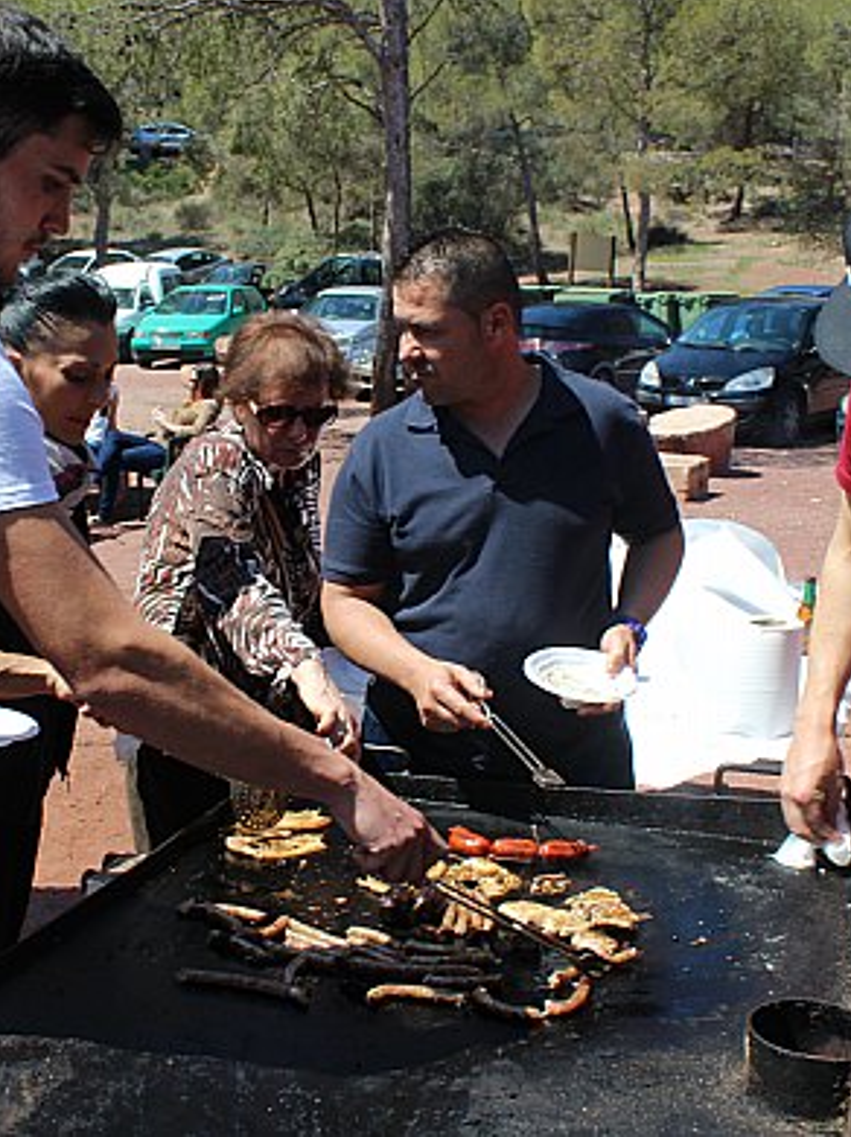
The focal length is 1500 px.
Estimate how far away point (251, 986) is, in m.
2.359
